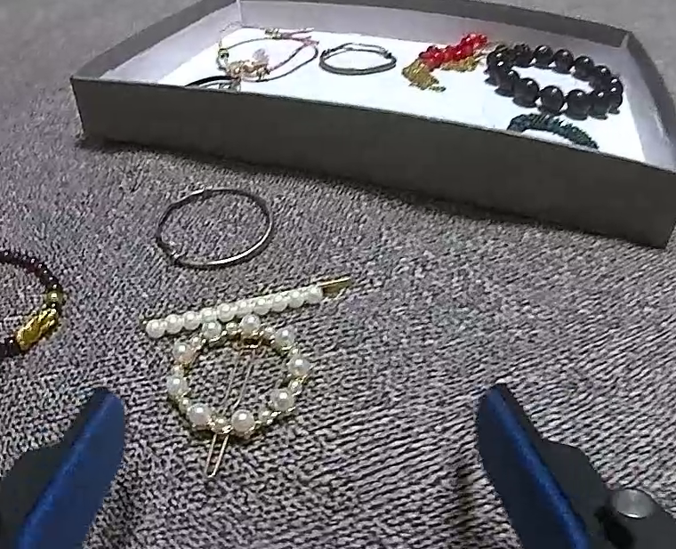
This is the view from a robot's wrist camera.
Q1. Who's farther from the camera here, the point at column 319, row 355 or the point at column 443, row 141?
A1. point at column 443, row 141

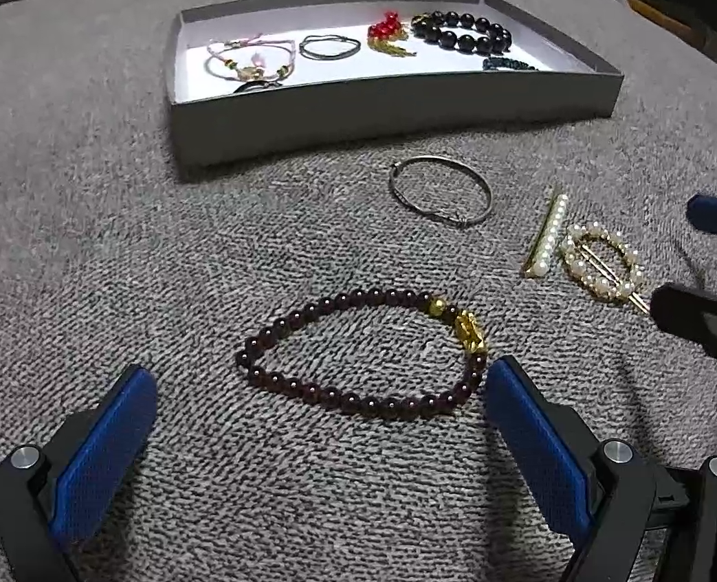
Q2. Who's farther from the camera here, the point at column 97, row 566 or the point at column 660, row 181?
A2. point at column 660, row 181

